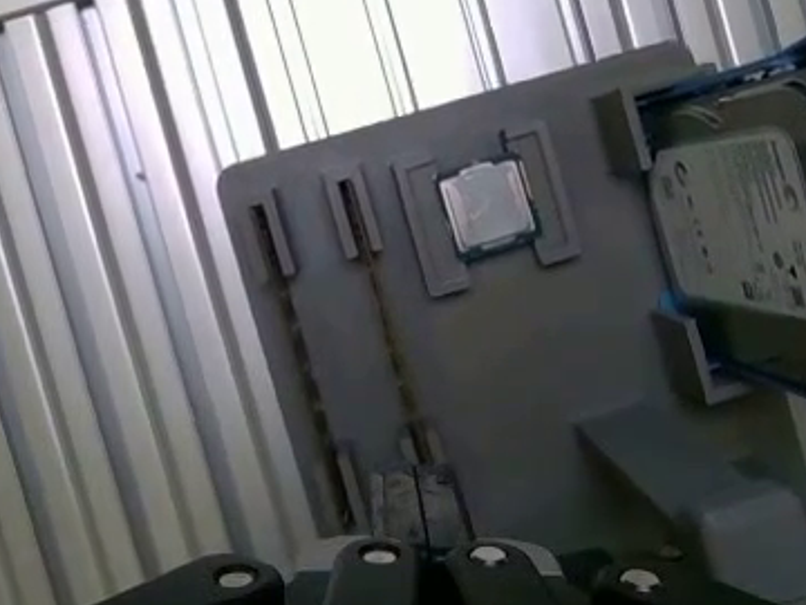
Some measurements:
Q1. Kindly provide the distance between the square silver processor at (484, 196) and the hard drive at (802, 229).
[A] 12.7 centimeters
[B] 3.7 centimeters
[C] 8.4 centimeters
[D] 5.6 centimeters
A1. A

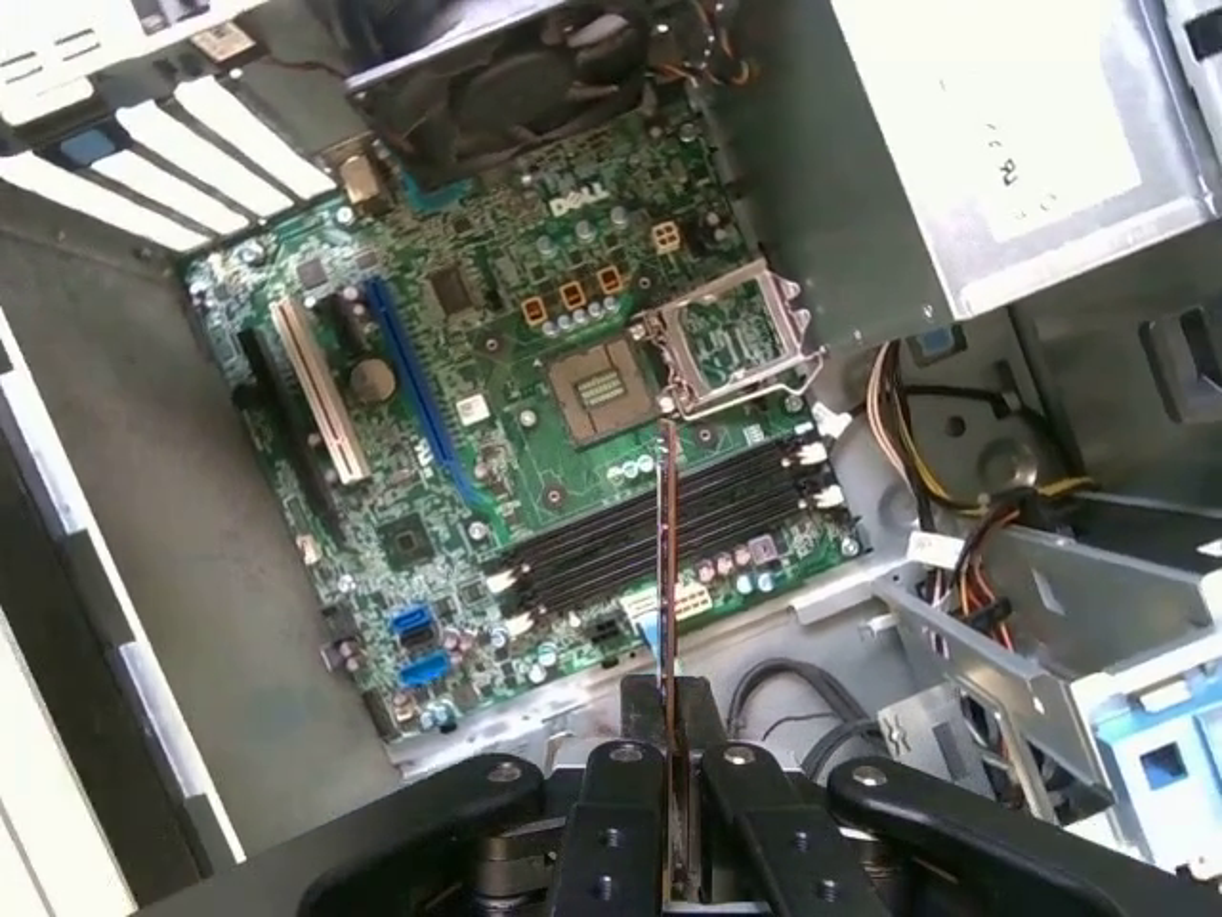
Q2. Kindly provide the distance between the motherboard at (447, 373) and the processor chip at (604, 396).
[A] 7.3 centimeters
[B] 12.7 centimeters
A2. A

